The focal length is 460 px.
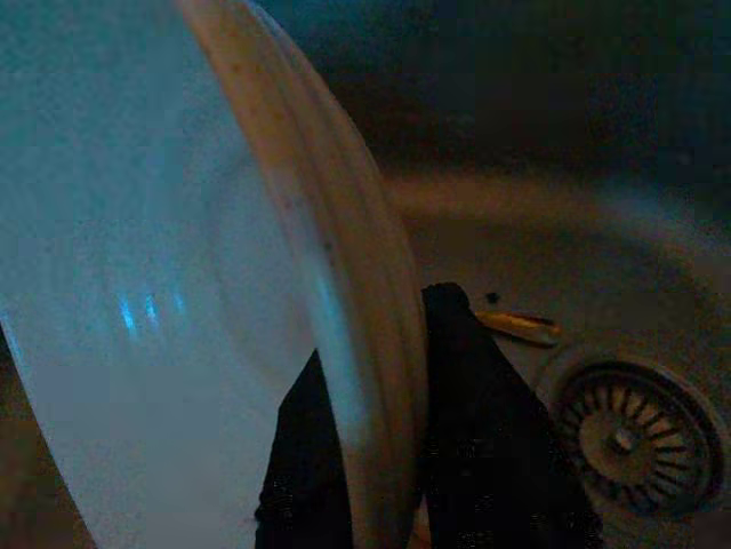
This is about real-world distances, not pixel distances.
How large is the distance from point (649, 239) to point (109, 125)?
0.29 m

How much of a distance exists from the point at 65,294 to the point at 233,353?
0.206ft

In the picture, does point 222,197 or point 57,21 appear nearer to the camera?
point 57,21

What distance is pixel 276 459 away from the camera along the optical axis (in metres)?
0.06

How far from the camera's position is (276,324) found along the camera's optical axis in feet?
0.47

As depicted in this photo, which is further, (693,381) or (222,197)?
(693,381)

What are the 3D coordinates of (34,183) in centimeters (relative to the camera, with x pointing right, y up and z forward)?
(-9.8, 2.5, 13.5)

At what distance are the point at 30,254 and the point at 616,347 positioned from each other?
0.980 feet

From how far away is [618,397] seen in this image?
0.898 feet

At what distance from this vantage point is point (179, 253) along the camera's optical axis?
0.15 meters

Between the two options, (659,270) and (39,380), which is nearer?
(39,380)

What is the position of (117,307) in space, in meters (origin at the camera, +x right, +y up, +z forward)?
(-0.088, -0.014, 0.161)

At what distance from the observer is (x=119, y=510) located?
0.15 m

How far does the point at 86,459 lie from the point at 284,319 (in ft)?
0.29

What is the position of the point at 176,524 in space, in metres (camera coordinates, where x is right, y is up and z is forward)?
(-0.062, -0.085, 0.149)

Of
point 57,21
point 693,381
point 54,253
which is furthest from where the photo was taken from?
point 693,381

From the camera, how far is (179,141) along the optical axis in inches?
4.90

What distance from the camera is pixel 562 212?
29.7cm

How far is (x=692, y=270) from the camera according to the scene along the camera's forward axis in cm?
26.9

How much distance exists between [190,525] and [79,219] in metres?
0.11

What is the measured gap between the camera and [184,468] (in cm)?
15.8

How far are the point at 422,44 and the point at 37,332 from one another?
0.23 metres

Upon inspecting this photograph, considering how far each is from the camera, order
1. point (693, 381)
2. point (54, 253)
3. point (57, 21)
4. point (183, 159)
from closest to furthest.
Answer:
point (57, 21), point (183, 159), point (54, 253), point (693, 381)
